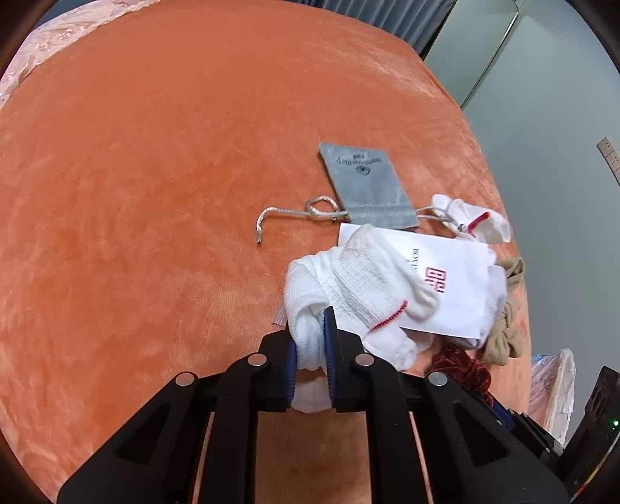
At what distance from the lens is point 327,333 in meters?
0.098

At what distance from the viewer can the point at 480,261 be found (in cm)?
14.0

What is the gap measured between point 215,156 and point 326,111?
147 millimetres

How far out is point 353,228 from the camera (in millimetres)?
173

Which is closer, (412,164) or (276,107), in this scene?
(276,107)

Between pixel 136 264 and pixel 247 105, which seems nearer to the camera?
pixel 136 264

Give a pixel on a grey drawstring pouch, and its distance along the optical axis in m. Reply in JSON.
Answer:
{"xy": [364, 182], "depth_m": 0.203}

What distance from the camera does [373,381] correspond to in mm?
68

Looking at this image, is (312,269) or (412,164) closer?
(312,269)

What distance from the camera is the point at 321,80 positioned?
279 millimetres

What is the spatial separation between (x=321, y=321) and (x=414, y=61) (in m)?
0.894

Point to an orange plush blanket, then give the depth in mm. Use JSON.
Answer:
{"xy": [155, 175], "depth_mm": 156}

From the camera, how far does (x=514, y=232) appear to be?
0.934 metres

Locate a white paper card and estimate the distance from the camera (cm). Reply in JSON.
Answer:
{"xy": [453, 287], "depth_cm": 13.5}

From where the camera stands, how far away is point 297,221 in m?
0.173

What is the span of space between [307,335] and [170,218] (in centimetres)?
12.3

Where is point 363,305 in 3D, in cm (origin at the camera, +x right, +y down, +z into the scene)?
(3.0, 3.0, 13.0)

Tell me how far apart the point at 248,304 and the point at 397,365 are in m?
0.103

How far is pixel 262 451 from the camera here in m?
0.105

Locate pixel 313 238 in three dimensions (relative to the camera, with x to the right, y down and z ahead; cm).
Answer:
(0.2, -1.0, 17.1)
